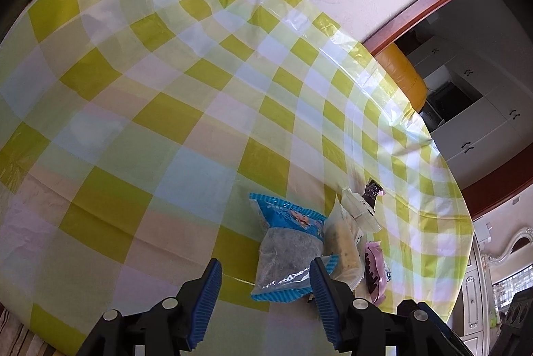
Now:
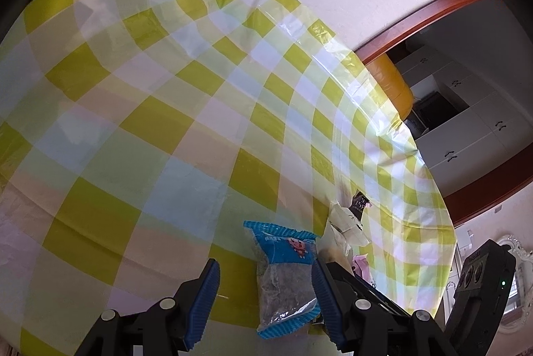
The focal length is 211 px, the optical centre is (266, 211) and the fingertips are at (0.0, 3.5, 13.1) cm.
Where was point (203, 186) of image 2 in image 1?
[212, 172]
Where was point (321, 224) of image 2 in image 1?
[331, 207]
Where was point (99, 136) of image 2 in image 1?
[112, 131]
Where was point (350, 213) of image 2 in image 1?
[362, 199]
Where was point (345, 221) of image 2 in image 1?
[356, 206]
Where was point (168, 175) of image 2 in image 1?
[178, 163]
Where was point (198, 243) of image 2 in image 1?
[206, 225]
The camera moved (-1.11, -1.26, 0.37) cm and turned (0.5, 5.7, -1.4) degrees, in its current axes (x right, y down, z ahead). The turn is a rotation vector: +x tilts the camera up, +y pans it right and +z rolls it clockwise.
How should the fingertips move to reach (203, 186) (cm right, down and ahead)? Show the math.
Match in image 1: (212, 172)
Lens distortion: small
With the camera's turn undone = (212, 172) rotated by (-0.5, -5.7, 1.4) degrees = (190, 171)
Disparity in y = 171 − 186 = -15 px
Pixels from centre = 171 − 211 = -40 px
Depth = (focal length × move down − pixels from centre × move ahead) ÷ disparity = (211 × (-1.26) − (-40) × 0.37) ÷ (-15) = (-265.86 − (-14.8)) ÷ (-15) = -251.06 ÷ (-15) = 16.7 cm
Right of the camera ≈ -5.2 cm
Down from the camera ≈ -2.1 cm
Offset = (right, down, depth) − fingertips = (-5.2, -2.1, 16.7) − (0.0, 3.5, 13.1) = (-5.2, -5.6, 3.6) cm
If I closed now, would that point be between the fingertips? no
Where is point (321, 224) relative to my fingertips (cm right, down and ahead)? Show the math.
Match in image 1: (331, 207)
Lens distortion: too large to triangulate
Estimated depth ≈ 25.9 cm
Right of the camera ≈ 7.0 cm
Down from the camera ≈ 1.6 cm
Offset = (right, down, depth) − fingertips = (7.0, 1.6, 25.9) − (0.0, 3.5, 13.1) = (7.0, -1.9, 12.8) cm
If I closed now, would that point be between the fingertips? no
